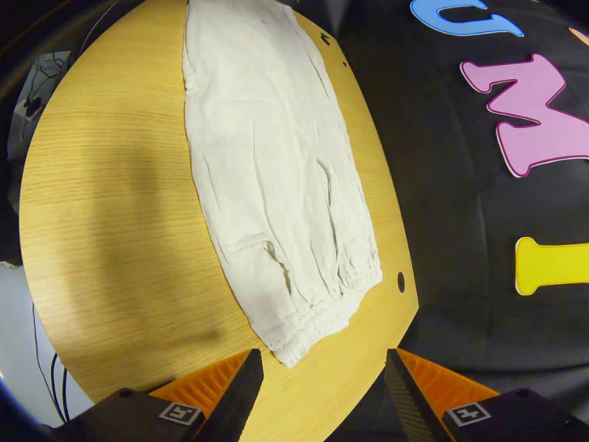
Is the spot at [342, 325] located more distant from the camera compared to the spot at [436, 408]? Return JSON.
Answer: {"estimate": true}
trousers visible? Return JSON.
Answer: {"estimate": true}
